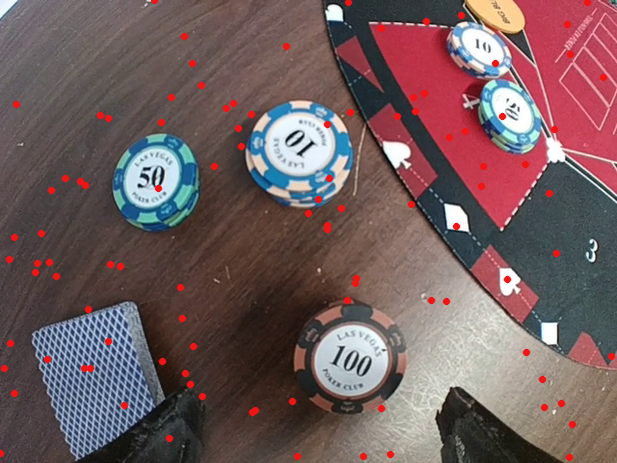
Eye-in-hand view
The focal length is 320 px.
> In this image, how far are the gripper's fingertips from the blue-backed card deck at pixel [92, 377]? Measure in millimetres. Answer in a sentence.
The straight-line distance between the gripper tips and the blue-backed card deck at pixel [92, 377] is 104 mm.
